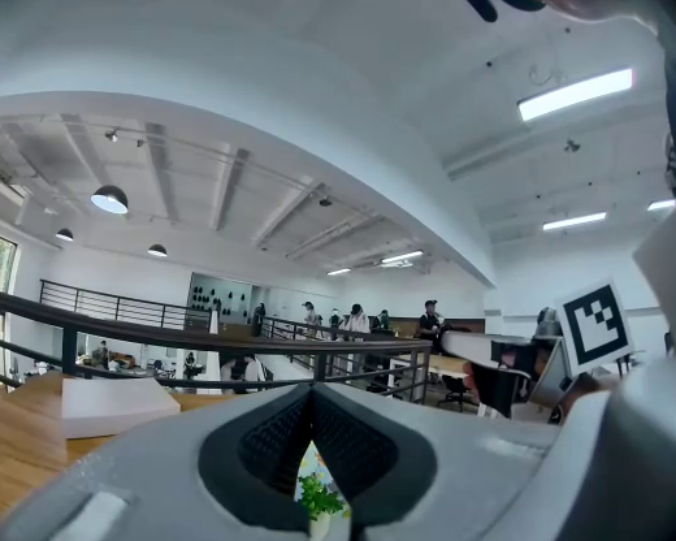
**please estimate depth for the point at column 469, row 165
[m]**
Approximately 2.845 m.

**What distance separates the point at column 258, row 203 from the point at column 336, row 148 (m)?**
Approximately 3.985 m.

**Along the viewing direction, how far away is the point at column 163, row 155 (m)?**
Approximately 2.735 m.

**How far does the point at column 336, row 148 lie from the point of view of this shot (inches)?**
Approximately 55.3 in.

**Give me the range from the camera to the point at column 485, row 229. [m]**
Approximately 4.201 m.

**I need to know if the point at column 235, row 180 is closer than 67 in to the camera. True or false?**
False.

